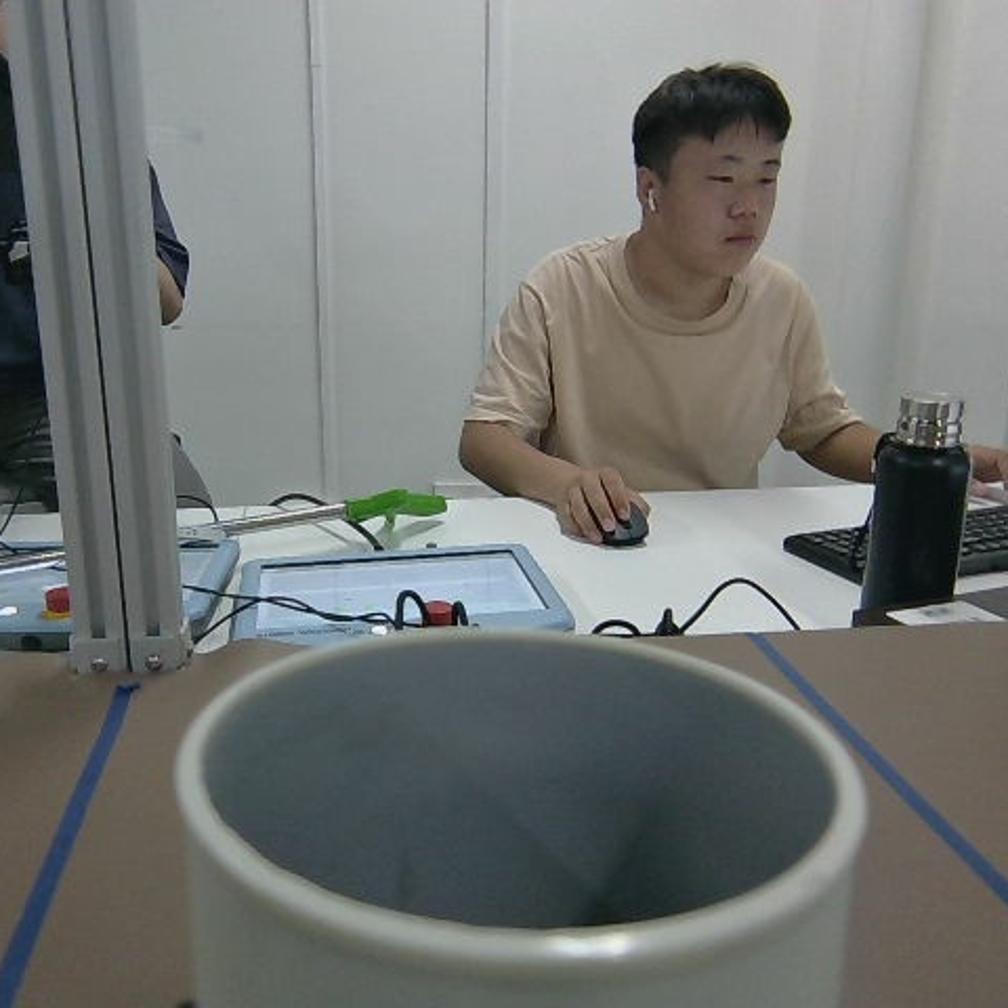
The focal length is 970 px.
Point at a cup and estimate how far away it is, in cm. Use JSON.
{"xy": [437, 817], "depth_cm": 16.6}
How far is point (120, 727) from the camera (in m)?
0.53
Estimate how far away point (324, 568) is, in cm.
98.9
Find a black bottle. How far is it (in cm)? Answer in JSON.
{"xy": [922, 467], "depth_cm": 78.2}
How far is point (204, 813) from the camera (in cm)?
11.7
